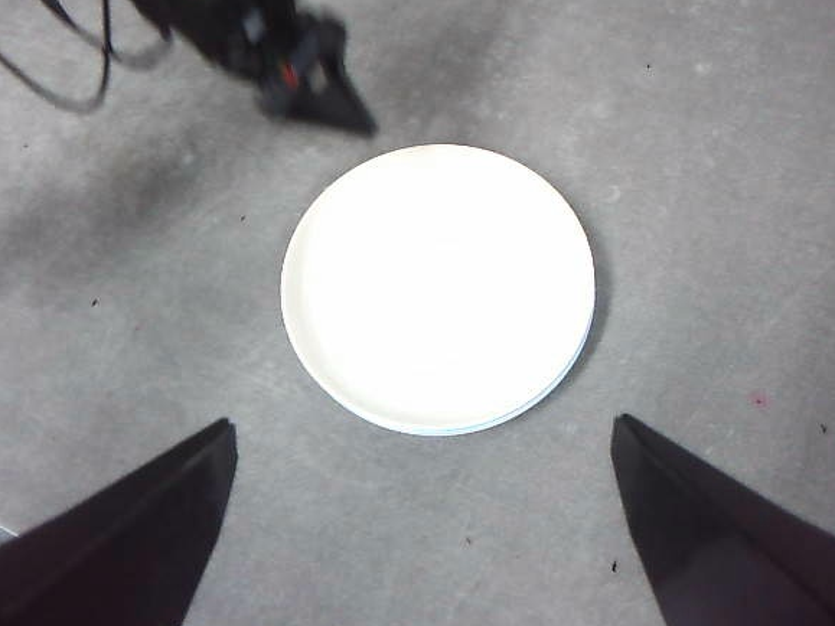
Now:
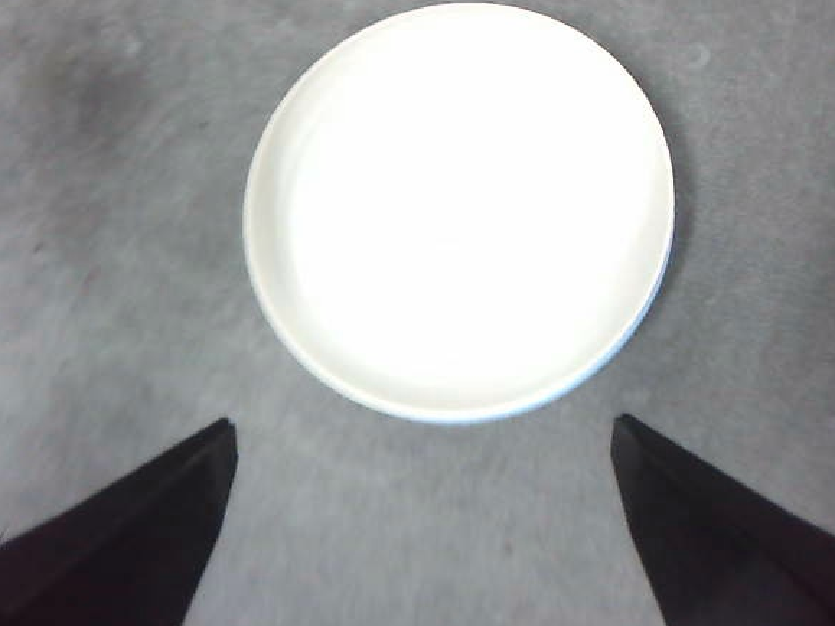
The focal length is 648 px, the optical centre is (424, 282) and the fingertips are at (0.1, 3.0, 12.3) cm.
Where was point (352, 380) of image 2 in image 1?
[356, 406]
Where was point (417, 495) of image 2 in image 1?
[399, 499]
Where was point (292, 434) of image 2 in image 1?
[299, 454]
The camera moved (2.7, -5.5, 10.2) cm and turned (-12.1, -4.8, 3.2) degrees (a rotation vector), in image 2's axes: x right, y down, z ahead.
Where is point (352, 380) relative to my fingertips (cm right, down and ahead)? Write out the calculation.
Same point in image 1: (356, 406)
Lens distortion: small
Without the rotation = (356, 406) rotated by (12.1, 4.8, -3.2) degrees = (415, 269)
Parallax in y = 269 - 380 = -111 px
Pixels from centre = 269 - 282 = -13 px
Depth = (focal length × move down - pixels from centre × move ahead) / parallax = (648 × (-5.5) - (-13) × 10.2) / (-111) = (-3564 - (-132.6)) / (-111) = -3431.4 / (-111) = 30.9 cm
Right of the camera = (x - centre x) × depth / focal length = (352 - 424) × 30.9 / 648 = -3.4 cm
Down from the camera = (y - centre y) × depth / focal length = (380 - 282) × 30.9 / 648 = 4.7 cm
From the fingertips = (right, down, depth) - fingertips = (-3.4, 4.7, 30.9) - (0.1, 3.0, 12.3) = (-3.5, 1.7, 18.6) cm
Between the fingers? no
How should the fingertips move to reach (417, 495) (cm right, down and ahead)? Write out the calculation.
Same point in image 1: (399, 499)
Lens distortion: small
Without the rotation = (399, 499) rotated by (12.1, 4.8, -3.2) degrees = (461, 354)
Parallax in y = 354 - 495 = -141 px
Pixels from centre = 354 - 282 = 72 px
Depth = (focal length × move down - pixels from centre × move ahead) / parallax = (648 × (-5.5) - 72 × 10.2) / (-141) = (-3564 - 734.4) / (-141) = -4298.4 / (-141) = 30.5 cm
Right of the camera = (x - centre x) × depth / focal length = (417 - 424) × 30.5 / 648 = -0.3 cm
Down from the camera = (y - centre y) × depth / focal length = (495 - 282) × 30.5 / 648 = 10.0 cm
From the fingertips = (right, down, depth) - fingertips = (-0.3, 10.0, 30.5) - (0.1, 3.0, 12.3) = (-0.4, 7.0, 18.2) cm
Between the fingers? no
